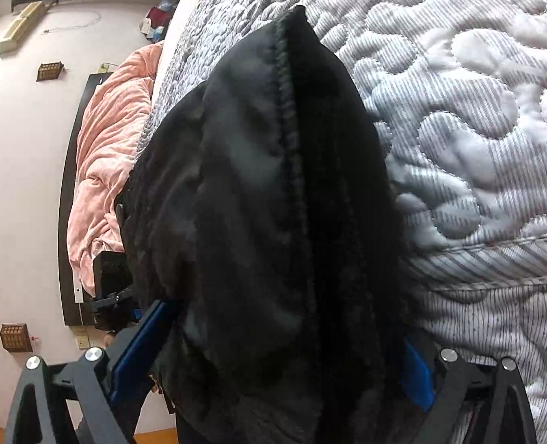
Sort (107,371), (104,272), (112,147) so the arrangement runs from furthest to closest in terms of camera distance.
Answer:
(112,147), (104,272), (107,371)

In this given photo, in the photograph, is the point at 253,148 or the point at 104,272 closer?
the point at 253,148

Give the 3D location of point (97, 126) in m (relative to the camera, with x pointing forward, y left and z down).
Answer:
(0.981, 0.899, -0.507)

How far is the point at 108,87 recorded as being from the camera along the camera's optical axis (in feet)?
3.443

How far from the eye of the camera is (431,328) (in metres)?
0.074

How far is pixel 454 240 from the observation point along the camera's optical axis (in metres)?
0.065

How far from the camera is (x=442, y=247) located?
6.9 cm

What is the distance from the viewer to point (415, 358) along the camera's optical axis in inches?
2.56

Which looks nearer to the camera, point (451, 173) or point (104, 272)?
point (451, 173)

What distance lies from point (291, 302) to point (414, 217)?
2.06 inches

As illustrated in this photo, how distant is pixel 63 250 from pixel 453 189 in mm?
1774

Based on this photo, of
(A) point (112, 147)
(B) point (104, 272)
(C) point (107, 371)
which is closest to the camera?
(C) point (107, 371)

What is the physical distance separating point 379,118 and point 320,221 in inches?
2.07

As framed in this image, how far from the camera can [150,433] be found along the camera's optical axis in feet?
3.978

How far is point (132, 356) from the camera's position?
71mm

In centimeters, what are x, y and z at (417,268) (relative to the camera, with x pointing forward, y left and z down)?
(7.7, -5.1, 1.6)

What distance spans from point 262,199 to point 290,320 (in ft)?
0.105

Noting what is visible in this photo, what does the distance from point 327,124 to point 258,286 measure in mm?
48

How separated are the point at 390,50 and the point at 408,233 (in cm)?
7.1

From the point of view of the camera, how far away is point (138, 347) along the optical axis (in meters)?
0.077

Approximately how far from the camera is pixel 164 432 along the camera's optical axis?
1.256 metres

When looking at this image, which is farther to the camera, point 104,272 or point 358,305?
point 104,272

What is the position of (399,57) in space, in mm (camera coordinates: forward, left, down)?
(70, -47, -62)
